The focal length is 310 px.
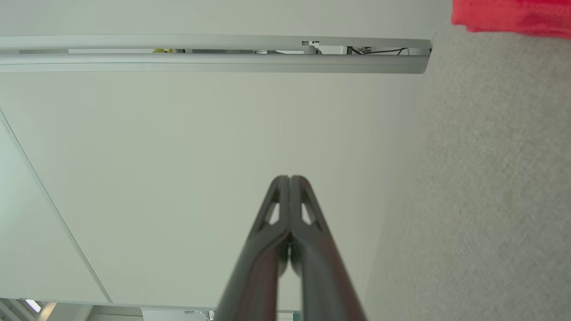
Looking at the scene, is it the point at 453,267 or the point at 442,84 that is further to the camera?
the point at 442,84

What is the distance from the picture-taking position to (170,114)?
0.76 metres

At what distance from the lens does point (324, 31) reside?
61.9 cm

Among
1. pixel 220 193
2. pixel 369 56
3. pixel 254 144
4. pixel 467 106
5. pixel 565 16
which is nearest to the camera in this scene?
pixel 565 16

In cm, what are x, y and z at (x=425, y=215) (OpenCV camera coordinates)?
(14.8, 5.8, 31.6)

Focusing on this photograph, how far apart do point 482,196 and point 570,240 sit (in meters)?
0.07

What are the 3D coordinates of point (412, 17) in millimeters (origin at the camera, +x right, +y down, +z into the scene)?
(246, -277, 589)

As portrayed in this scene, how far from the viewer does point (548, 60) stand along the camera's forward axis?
0.511 feet

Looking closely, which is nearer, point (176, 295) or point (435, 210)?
point (435, 210)

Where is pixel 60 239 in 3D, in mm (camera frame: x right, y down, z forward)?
(-804, 281, 1090)

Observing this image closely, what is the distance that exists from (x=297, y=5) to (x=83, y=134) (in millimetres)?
646

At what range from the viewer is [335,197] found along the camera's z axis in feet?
2.86

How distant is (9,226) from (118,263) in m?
0.40

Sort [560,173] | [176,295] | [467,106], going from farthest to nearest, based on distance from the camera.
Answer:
[176,295]
[467,106]
[560,173]

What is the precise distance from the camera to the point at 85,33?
666mm

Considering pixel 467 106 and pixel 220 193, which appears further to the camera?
pixel 220 193

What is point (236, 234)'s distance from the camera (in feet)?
3.27

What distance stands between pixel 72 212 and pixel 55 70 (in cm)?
50.0

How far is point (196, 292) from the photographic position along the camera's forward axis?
3.993 feet

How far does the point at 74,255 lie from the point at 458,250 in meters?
1.32

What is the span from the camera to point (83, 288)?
50.18 inches

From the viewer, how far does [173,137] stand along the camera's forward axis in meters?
0.80

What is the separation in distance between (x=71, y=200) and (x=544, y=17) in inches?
46.05
